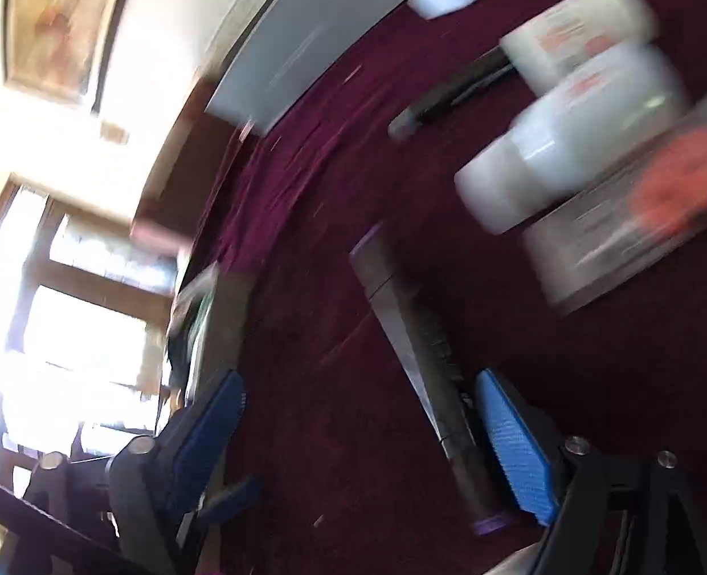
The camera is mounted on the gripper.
### In this picture, how far from the camera is the point at 226,357?
Roughly 29.0 cm.

### how far away is the point at 653,345 from the camera in this shot
Roughly 7.3 cm.

### Give me the range from the camera to the point at 504,68.
Roughly 13.3 cm.

### The point at 92,256 and the point at 351,215: which is further from the camera?
The point at 92,256.

### Check whether the distance from the camera to the point at 620,245 is below 3.7 cm. (Y/N)
N.

### Estimate the camera's range to the point at 542,344.
Roughly 10.4 cm.

